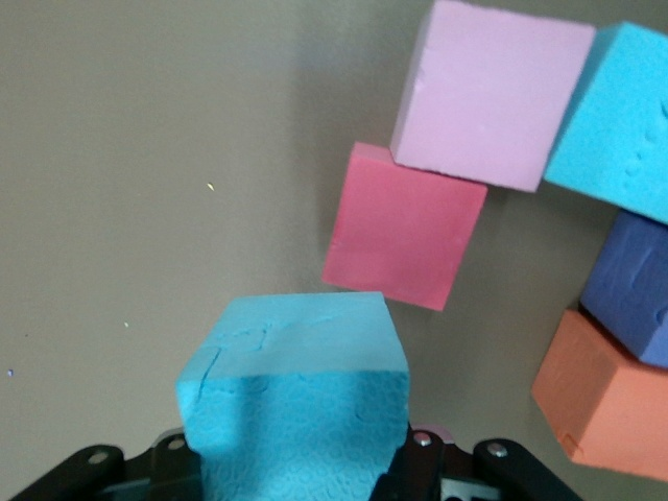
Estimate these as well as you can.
[request] Tell me how far into the scene the spot at (310, 75) sits, measured from the camera.
1. 21.4 centimeters
2. 11.9 centimeters
[reply] 1.
[request] What is the distance between the camera and the light blue block @ (297, 407)?
1. 10.3 centimeters
2. 32.0 centimeters
3. 18.1 centimeters
4. 5.8 centimeters
[reply] 1.
[request] Say the depth of the red block @ (404, 229).
1. 4.3 centimeters
2. 17.6 centimeters
3. 2.1 centimeters
4. 8.7 centimeters
[reply] 2.
[request] For the log: distance between the spot at (175, 229) and the red block @ (404, 229)?
1. 9.9 centimeters
2. 15.0 centimeters
3. 6.5 centimeters
4. 22.7 centimeters
[reply] 2.
[request] What depth does the camera see the spot at (545, 174) at?
1. 16.0 centimeters
2. 33.9 centimeters
3. 7.6 centimeters
4. 3.6 centimeters
[reply] 1.
[request] Which one is less deep in the scene, the spot at (412, 149) or the spot at (265, 214)?
1. the spot at (265, 214)
2. the spot at (412, 149)
[reply] 2.
[request] i need the depth for the spot at (240, 29)
1. 95.6 centimeters
2. 57.6 centimeters
3. 20.9 centimeters
4. 34.7 centimeters
[reply] 3.
